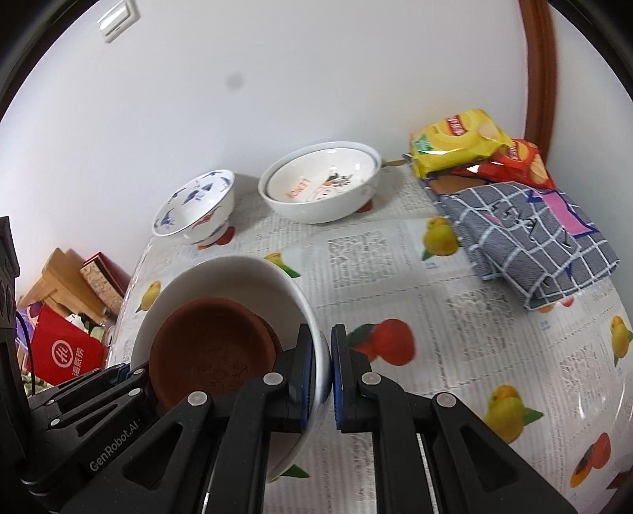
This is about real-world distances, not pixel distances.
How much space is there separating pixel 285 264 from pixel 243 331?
0.216 m

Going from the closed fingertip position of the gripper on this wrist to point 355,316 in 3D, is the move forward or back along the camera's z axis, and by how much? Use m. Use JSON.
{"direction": "forward", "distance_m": 0.138}

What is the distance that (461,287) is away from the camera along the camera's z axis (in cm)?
25.4

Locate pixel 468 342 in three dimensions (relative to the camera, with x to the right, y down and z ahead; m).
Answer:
(0.153, 0.076, 0.215)

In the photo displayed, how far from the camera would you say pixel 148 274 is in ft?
1.362

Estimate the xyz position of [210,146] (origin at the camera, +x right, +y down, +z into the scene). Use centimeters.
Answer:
(-22.2, -24.5, 40.7)

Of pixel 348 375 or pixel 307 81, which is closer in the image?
pixel 348 375

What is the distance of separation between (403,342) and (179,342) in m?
0.206

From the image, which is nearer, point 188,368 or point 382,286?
point 188,368

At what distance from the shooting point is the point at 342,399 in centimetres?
7.0

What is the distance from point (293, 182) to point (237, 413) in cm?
41.8

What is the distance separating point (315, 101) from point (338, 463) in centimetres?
52.2

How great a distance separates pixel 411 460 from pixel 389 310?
22.6 cm

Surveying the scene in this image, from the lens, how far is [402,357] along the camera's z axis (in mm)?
227

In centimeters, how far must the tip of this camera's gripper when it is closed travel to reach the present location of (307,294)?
17.2

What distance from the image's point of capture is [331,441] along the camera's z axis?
190mm

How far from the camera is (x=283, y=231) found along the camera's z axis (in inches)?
15.11

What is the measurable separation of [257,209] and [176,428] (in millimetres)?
438

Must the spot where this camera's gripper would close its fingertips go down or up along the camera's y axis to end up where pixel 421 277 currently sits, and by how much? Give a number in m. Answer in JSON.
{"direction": "up", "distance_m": 0.027}

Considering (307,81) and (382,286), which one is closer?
(382,286)

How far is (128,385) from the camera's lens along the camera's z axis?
0.084 metres

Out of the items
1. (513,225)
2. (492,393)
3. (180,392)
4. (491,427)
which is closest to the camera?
(180,392)

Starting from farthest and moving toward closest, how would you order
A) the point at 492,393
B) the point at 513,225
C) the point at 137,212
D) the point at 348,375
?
the point at 137,212 > the point at 513,225 > the point at 492,393 > the point at 348,375

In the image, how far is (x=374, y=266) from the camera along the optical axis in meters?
0.303

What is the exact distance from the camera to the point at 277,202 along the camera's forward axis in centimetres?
31.7

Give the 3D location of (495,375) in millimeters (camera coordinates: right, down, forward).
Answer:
(176, 107, 184)

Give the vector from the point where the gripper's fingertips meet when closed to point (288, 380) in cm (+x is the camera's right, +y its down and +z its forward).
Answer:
(-1.3, 0.2, -5.1)
